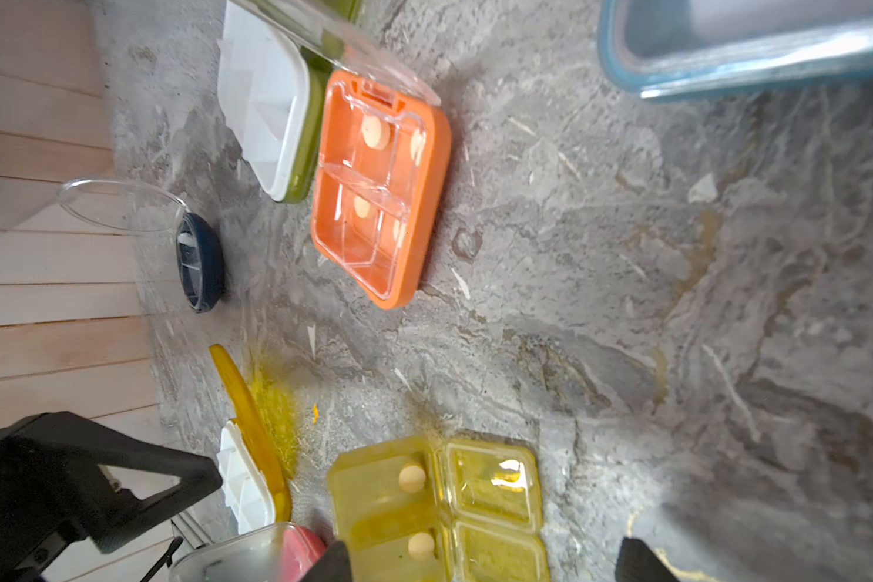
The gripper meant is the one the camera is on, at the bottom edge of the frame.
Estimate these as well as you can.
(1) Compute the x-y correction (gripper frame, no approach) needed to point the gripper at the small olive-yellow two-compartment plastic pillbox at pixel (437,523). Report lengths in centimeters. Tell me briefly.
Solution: Go 2.2 cm left and 4.6 cm down.
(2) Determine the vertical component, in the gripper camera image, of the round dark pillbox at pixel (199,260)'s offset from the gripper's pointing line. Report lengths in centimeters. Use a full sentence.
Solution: The TCP, moving up or down in the tool frame to center on the round dark pillbox at pixel (199,260), needs to go 0.5 cm up.
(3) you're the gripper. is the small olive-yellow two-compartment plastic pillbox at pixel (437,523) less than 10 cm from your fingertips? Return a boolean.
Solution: True
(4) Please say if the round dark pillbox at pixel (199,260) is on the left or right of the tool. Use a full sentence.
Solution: To bring the tool in line with the round dark pillbox at pixel (199,260), nudge it left.
